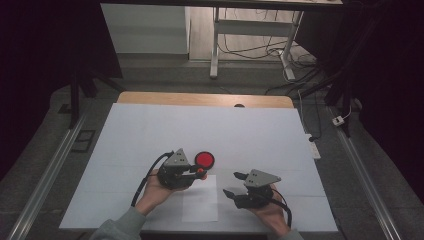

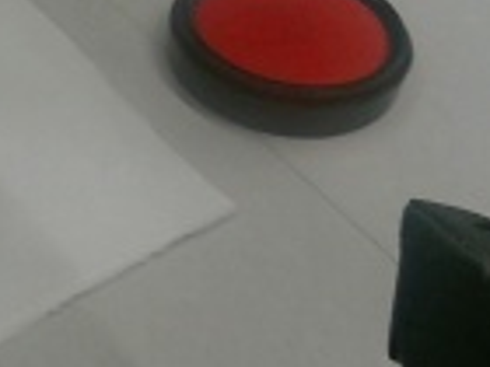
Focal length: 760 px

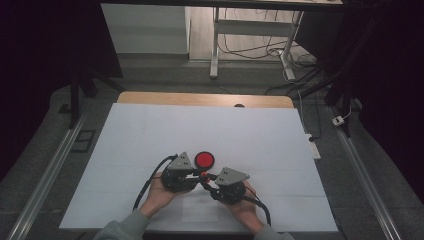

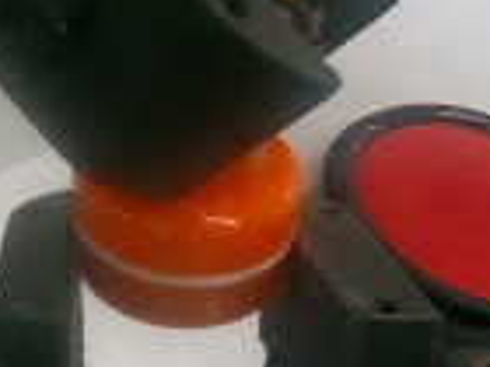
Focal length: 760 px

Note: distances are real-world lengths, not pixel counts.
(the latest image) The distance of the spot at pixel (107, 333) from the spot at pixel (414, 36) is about 14.8 centimeters.
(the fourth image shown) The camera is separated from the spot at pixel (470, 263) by 17.1 centimeters.
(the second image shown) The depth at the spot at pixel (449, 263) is 8.5 centimeters.
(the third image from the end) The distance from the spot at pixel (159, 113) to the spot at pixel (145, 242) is 4.5 centimeters.
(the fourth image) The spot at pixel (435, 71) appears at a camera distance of 23.9 centimeters.
